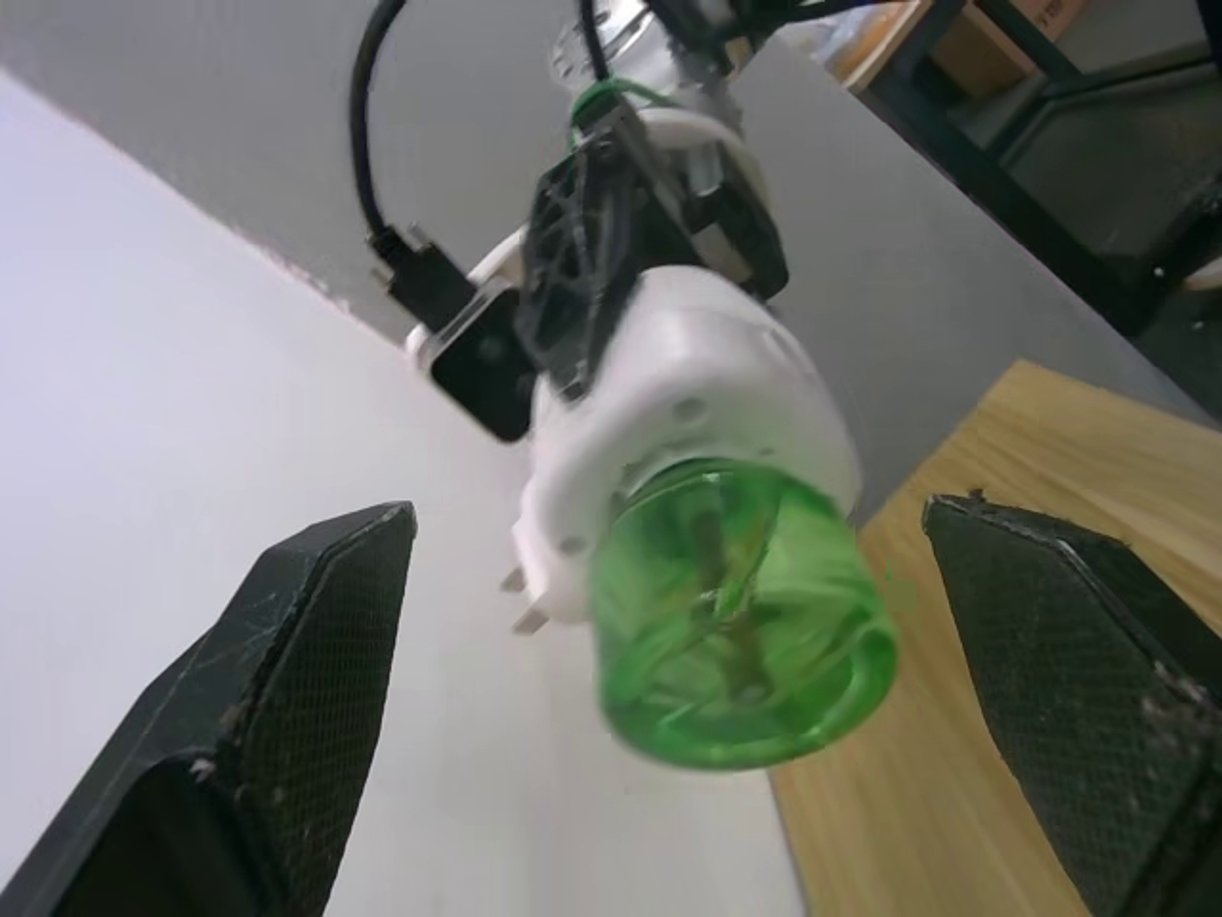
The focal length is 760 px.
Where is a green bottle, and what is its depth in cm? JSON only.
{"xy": [745, 629], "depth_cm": 9.5}
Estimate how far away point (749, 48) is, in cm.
28.8
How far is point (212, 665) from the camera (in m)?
0.064
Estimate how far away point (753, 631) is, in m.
0.095
